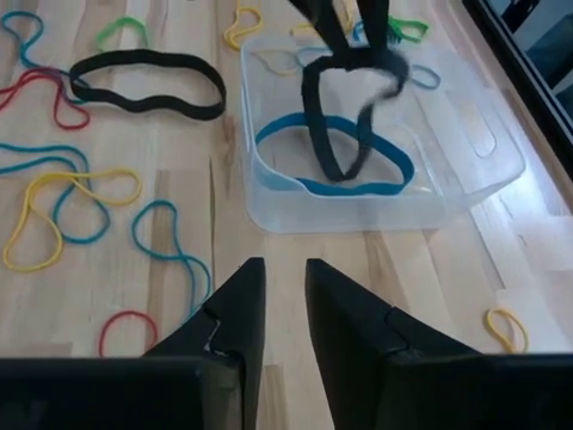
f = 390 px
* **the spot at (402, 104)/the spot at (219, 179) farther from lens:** the spot at (402, 104)
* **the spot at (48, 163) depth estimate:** 0.29 metres
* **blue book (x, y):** blue book not found
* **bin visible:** yep
